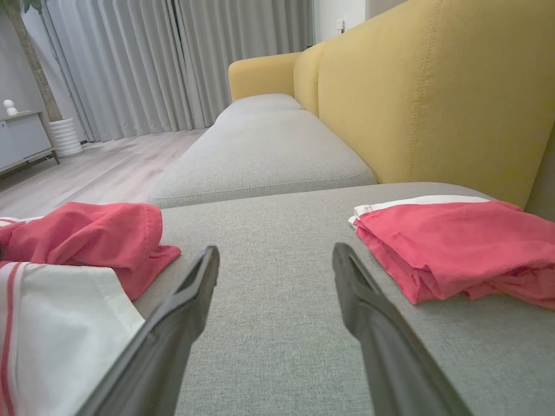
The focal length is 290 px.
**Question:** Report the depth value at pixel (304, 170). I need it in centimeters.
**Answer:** 65.1

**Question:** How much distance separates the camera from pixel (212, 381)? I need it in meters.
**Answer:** 0.181

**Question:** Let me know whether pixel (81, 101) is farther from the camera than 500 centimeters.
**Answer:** no

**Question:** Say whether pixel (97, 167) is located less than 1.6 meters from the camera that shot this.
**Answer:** no

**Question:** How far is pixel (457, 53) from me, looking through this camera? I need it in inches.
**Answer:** 19.7

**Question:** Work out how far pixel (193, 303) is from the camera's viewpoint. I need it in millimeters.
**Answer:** 80

